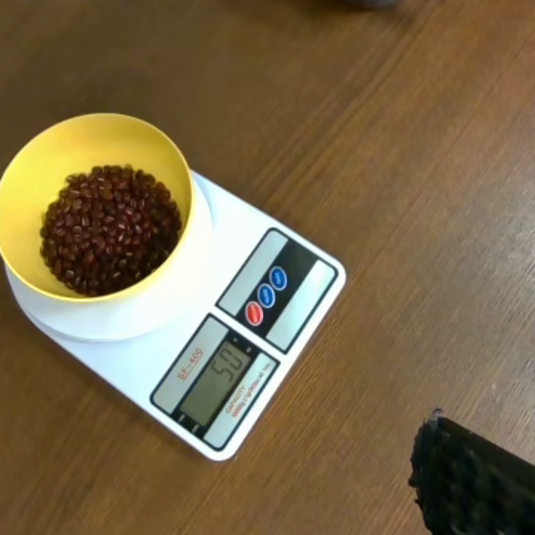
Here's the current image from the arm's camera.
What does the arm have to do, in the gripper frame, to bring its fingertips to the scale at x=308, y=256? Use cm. Right 7.4 centimetres / down 6.4 centimetres / forward 22.6 centimetres
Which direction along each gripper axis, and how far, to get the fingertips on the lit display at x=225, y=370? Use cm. Right 1.7 centimetres / down 12.1 centimetres / forward 17.7 centimetres
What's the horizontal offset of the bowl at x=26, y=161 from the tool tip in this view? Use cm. Left 10.7 centimetres
